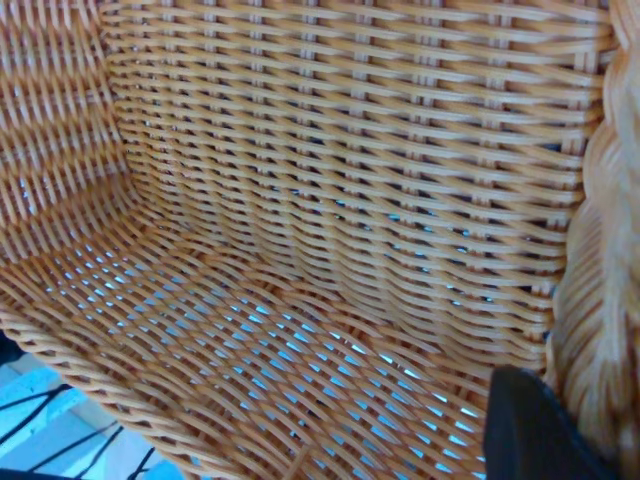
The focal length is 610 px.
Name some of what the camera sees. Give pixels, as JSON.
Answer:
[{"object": "woven wall", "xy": [301, 200]}]

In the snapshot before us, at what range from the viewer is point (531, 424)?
0.100m

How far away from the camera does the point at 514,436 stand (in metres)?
0.098

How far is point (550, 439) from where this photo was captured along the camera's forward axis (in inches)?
3.78
